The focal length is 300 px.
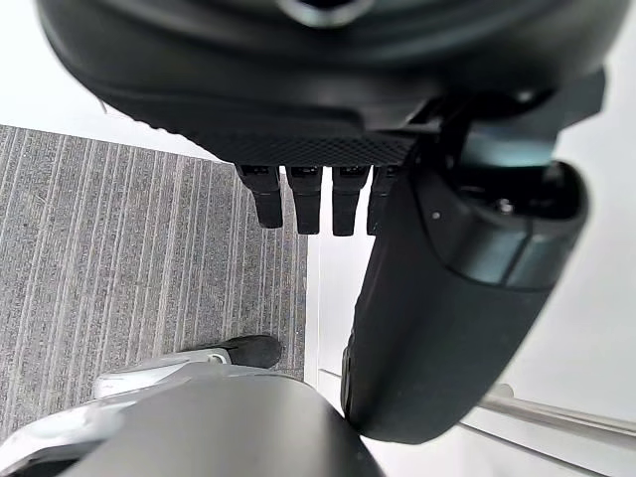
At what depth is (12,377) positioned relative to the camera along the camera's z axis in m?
0.455

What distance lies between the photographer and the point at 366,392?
0.068 meters

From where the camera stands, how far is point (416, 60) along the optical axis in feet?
0.134

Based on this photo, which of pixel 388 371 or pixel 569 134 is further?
pixel 569 134

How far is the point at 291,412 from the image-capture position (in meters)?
0.077

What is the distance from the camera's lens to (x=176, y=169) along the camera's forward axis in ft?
1.988

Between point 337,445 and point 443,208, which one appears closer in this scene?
point 443,208

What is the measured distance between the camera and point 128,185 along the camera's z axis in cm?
57.5

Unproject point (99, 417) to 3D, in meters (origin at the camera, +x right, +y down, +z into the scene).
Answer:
(-0.067, 0.047, 0.085)

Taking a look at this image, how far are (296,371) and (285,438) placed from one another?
1.897 feet

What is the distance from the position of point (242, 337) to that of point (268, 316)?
6.3cm

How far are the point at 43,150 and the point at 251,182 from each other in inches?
26.16

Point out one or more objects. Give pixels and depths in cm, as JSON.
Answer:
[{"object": "grey carpeted floor", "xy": [119, 257], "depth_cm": 54.8}]

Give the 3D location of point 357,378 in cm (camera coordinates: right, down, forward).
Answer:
(0.6, 2.9, 6.9)

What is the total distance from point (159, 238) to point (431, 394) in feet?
2.054

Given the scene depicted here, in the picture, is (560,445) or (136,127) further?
(136,127)

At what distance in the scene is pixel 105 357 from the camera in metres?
0.505

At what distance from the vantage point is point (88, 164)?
558 millimetres
